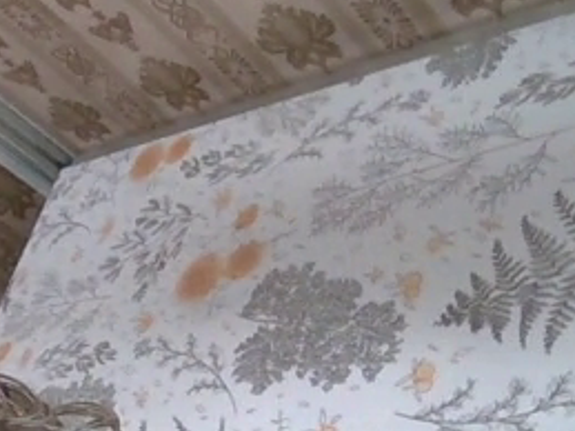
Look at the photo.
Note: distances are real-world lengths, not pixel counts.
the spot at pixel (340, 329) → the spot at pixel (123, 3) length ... 0.343 meters
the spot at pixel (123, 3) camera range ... 0.699 meters
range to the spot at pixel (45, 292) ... 0.754 meters
